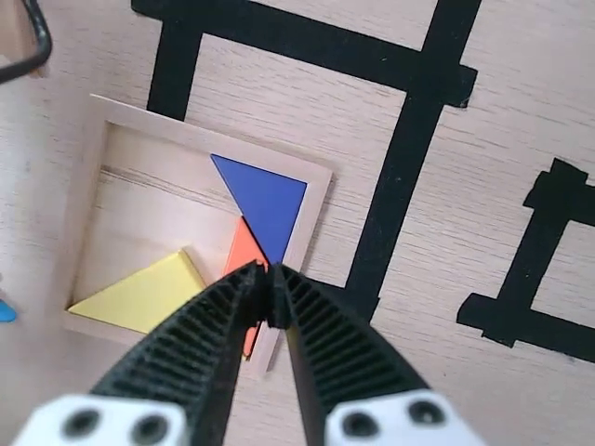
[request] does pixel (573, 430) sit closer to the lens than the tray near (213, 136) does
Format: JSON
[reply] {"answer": false}
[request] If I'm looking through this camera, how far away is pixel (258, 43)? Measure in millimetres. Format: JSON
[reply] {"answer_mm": 197}
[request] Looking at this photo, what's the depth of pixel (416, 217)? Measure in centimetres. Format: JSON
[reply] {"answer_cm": 21.4}
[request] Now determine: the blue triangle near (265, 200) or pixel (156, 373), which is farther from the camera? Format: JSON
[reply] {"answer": "blue triangle near (265, 200)"}
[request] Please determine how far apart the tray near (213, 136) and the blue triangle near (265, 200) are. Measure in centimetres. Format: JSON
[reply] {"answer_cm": 4.0}
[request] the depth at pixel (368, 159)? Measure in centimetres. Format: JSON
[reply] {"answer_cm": 20.8}
